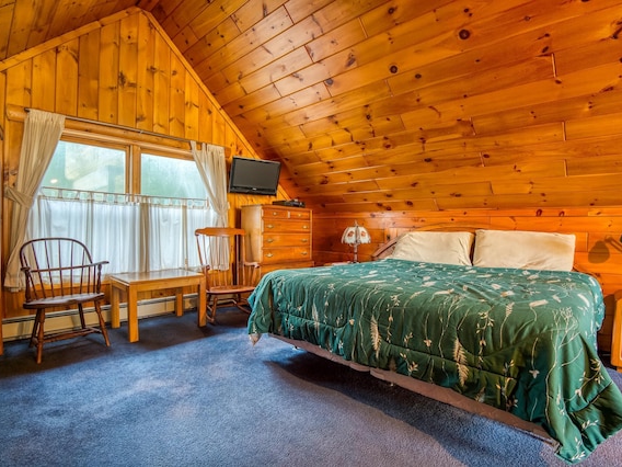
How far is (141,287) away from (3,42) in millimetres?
2014

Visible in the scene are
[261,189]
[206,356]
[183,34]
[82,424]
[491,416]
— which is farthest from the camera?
[261,189]

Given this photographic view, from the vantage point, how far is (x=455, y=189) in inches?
128

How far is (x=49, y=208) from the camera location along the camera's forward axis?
9.94 feet

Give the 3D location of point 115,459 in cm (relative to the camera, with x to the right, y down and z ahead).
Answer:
(-77, 90, 141)

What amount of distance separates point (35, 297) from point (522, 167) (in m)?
4.02

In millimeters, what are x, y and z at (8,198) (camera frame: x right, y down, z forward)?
(-2388, -273, 2838)

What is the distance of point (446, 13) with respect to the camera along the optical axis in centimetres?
216

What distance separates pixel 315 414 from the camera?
67.8 inches

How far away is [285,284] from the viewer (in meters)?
2.29

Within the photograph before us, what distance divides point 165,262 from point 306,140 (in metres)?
1.98

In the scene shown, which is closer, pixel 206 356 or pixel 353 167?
pixel 206 356

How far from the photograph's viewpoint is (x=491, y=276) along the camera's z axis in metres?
2.33

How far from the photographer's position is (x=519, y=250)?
8.99 ft

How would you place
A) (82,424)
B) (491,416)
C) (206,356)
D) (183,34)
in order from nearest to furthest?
(491,416), (82,424), (206,356), (183,34)

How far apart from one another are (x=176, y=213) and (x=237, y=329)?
1.47 m

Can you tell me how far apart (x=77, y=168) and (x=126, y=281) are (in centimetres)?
120

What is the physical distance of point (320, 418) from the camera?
5.55 feet

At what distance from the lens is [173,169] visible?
382 cm

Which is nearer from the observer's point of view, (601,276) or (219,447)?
(219,447)

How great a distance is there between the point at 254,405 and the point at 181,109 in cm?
316

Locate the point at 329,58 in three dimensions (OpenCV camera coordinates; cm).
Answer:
(15, -143, 284)

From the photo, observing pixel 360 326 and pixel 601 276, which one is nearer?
pixel 360 326
